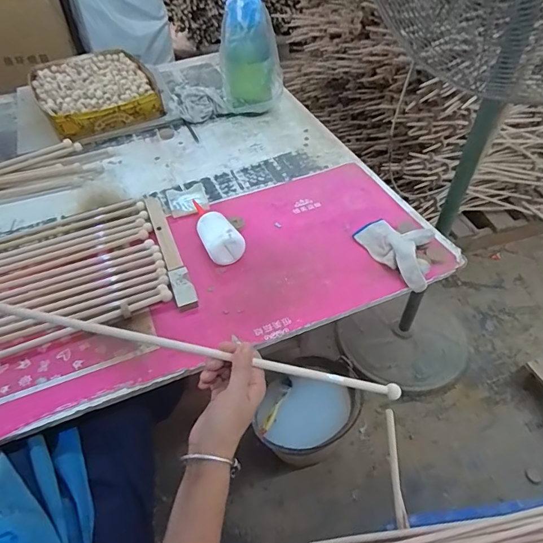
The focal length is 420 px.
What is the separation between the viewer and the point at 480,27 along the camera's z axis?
1.04 m

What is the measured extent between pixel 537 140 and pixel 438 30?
67.0 centimetres

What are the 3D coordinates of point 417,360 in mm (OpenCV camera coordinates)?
(442, 271, 1274)

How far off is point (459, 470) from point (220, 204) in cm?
91.2

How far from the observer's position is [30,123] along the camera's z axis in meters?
1.07

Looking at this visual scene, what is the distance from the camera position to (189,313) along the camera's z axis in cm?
65.8

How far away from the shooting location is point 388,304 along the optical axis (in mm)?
1360

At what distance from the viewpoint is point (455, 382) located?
1242mm

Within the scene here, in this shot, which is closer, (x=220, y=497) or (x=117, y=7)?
(x=220, y=497)

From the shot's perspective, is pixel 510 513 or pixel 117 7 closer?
pixel 510 513

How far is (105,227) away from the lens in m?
0.79

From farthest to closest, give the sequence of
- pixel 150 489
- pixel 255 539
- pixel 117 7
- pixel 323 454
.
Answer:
1. pixel 117 7
2. pixel 323 454
3. pixel 255 539
4. pixel 150 489

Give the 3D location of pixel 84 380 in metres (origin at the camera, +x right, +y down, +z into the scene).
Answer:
(-0.260, 0.151, 0.585)

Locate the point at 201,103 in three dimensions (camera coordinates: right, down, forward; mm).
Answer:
(-177, -423, 1060)

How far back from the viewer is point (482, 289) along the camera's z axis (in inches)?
58.32

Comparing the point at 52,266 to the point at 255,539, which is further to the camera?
the point at 255,539

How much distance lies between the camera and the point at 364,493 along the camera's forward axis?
3.419 feet

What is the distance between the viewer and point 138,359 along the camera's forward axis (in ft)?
1.98

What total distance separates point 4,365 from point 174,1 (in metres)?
2.43

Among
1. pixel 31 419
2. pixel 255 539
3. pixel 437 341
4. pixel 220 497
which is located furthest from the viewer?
pixel 437 341

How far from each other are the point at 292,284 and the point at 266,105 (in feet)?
1.81

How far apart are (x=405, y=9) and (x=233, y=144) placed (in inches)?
25.84

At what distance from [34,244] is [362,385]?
61.9cm
